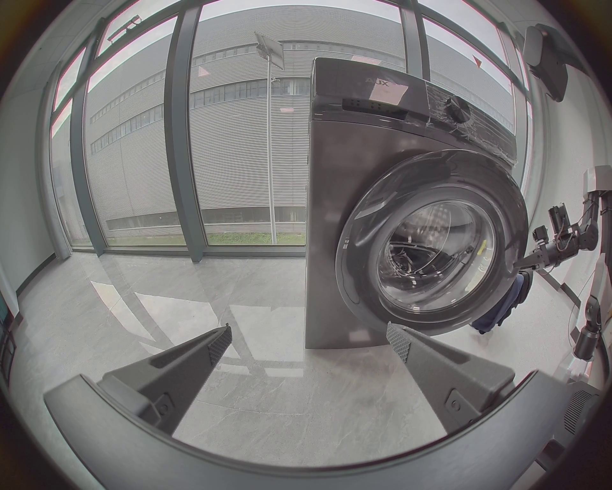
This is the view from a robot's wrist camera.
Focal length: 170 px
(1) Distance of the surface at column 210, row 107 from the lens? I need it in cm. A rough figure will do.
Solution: 75 cm, roughly.
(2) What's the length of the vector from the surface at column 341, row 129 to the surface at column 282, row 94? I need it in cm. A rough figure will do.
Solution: It comes to 86 cm.
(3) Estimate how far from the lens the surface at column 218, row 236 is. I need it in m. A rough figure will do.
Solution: 1.18 m or so.
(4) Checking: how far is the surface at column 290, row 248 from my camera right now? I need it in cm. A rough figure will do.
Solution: 121 cm.
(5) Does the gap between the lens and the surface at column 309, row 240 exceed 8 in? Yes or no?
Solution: yes
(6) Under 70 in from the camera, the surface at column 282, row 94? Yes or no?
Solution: yes
